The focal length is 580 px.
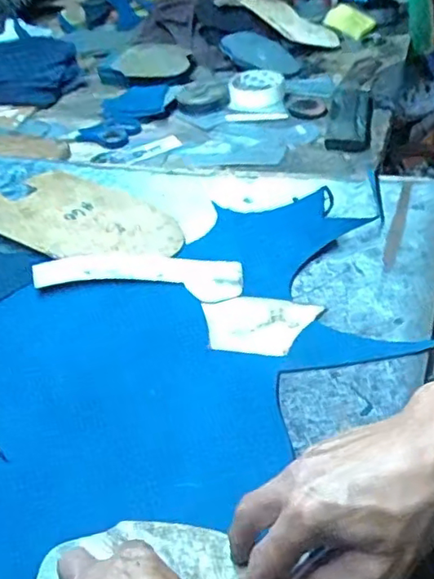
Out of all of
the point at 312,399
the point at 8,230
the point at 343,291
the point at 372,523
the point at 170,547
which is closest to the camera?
the point at 372,523

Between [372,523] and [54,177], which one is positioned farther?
[54,177]

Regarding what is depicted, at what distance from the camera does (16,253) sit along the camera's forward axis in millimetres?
645

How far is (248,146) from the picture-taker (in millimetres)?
808

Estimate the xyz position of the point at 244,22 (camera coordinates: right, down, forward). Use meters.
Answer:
(0.050, -0.486, 1.088)

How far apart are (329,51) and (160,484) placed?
887 millimetres

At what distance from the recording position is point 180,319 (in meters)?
0.54

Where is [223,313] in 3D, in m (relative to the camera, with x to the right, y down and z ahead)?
(0.006, 0.022, 0.531)

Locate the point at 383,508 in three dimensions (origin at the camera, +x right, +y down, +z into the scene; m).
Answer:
(0.080, 0.106, 0.275)

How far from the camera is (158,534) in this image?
0.39 meters

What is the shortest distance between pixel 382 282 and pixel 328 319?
0.07 meters

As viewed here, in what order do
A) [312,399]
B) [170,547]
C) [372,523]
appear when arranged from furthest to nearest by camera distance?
[312,399]
[170,547]
[372,523]

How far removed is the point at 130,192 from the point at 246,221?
0.16 meters

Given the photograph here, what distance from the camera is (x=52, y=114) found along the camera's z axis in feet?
3.15

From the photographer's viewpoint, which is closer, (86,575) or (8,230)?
(86,575)

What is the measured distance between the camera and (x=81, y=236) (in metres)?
0.64

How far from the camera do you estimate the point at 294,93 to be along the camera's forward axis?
2.988 ft

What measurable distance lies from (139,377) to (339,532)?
0.828 ft

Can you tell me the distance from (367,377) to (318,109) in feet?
1.68

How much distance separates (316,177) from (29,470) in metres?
0.43

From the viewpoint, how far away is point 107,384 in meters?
0.50

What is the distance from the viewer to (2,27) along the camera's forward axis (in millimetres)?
1218

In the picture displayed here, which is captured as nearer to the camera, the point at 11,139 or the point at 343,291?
the point at 343,291
